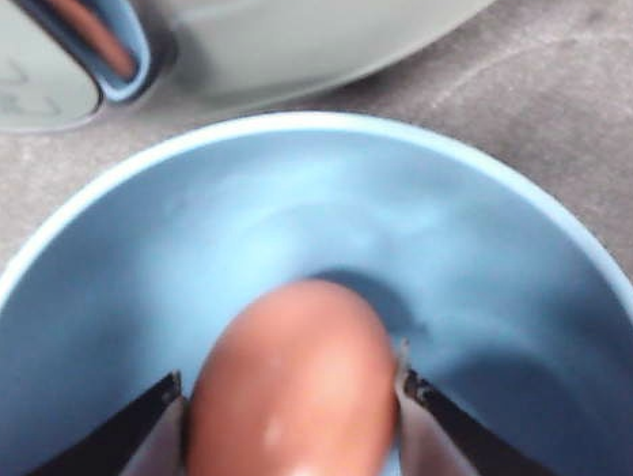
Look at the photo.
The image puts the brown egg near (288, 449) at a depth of 10.7 cm.
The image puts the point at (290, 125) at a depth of 10.2 cm.
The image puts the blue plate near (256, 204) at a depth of 12.3 cm.
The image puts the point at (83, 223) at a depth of 10.3 cm.
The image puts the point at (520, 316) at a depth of 12.3 cm.
